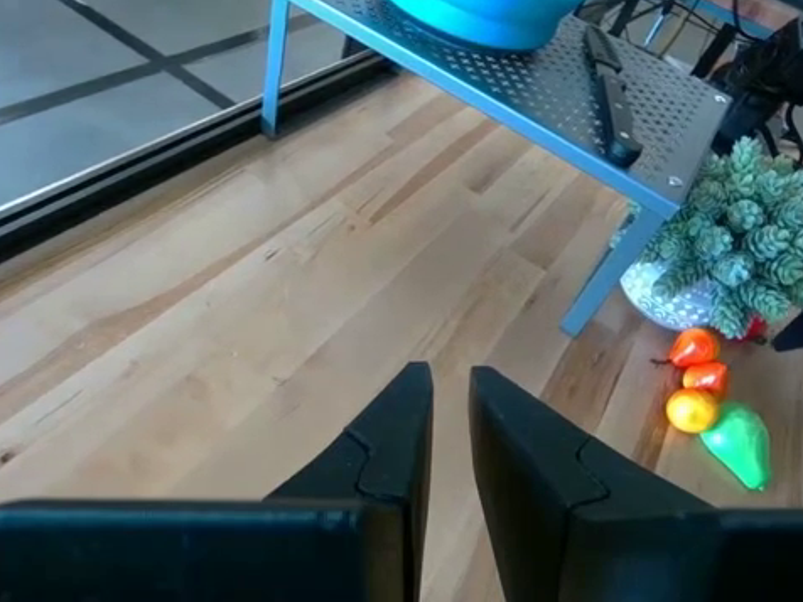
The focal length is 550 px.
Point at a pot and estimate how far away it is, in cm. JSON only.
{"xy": [500, 21], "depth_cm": 35.5}
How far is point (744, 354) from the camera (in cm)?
45.7
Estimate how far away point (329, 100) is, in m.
0.549
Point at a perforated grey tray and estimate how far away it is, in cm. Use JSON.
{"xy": [528, 88], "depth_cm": 36.8}
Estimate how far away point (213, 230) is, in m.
0.398
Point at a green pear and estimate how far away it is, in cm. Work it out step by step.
Position in the image: (736, 440)
Edges: (719, 419), (770, 468)
Span in the image = √((770 - 719)² + (468 - 419)²) = 71 px
Physical span ≈ 4.5 cm
Depth = focal length · physical span / span in the image = 550 · 4.5 / 71 = 34.9 cm
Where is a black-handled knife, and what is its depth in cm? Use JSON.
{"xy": [623, 145], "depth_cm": 32.4}
